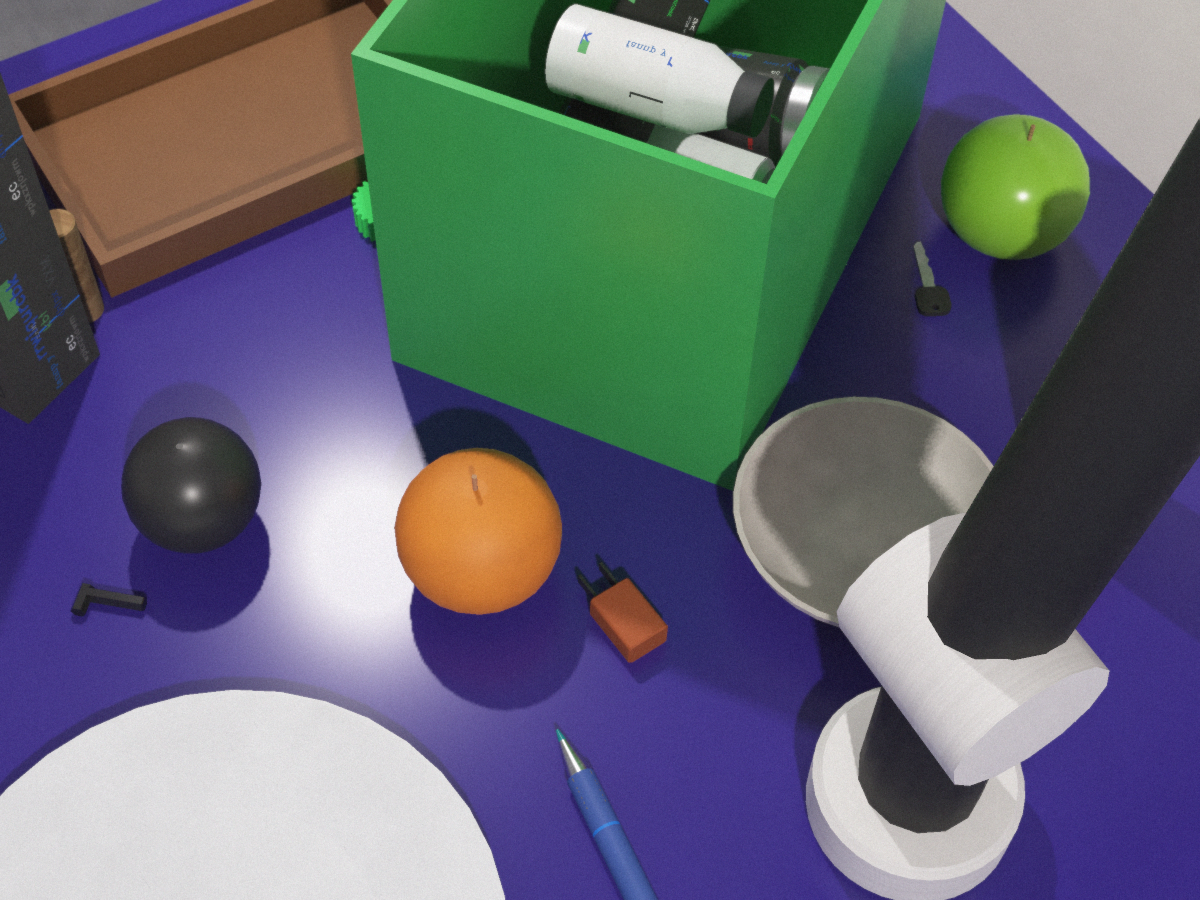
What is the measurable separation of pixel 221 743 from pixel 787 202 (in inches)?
14.01

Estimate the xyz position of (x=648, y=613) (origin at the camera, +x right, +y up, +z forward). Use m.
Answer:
(0.023, -0.079, 0.848)

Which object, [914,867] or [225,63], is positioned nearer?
[914,867]

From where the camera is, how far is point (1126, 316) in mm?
535

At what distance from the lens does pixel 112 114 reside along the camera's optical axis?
3.451ft

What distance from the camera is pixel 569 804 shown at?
809 mm

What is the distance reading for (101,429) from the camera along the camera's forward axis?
0.924 m

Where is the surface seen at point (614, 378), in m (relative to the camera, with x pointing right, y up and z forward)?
(0.007, 0.036, 0.877)

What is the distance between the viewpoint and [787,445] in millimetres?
895

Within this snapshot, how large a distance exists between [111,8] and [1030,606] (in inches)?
67.86

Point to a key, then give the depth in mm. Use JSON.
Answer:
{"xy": [928, 289], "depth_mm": 984}

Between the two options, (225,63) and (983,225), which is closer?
(983,225)

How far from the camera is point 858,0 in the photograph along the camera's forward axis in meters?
1.010

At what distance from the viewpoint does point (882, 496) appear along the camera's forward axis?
2.963 feet

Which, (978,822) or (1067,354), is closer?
(1067,354)

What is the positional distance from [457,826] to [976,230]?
1.425ft

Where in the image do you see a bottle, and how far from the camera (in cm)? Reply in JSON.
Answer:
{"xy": [654, 75], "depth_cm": 85.7}

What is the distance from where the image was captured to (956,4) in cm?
136.4

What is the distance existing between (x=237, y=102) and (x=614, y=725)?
1.532 feet
